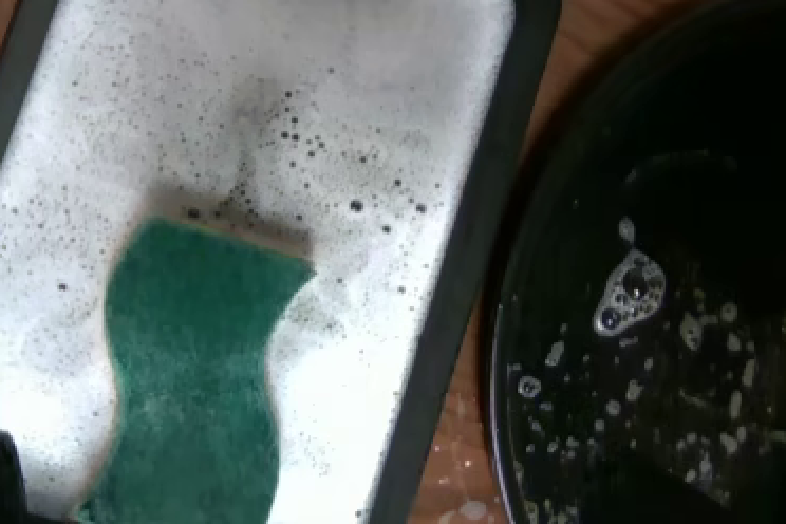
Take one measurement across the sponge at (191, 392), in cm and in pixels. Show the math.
Real span ≈ 5.8 cm
Edge pixels: (114, 379), (270, 407)
Span in pixels = √((270 − 114)² + (407 − 379)²) = 158 px
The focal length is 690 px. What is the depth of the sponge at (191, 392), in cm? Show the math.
Depth = focal length × real span / span in pixels = 690 × 5.8 / 158 = 25.3 cm
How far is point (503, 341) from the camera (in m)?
0.297
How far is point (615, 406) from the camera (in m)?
0.312
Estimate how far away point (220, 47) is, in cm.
27.2
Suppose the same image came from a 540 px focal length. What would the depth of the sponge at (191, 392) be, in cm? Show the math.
Depth = focal length × real span / span in pixels = 540 × 5.8 / 158 = 19.8 cm
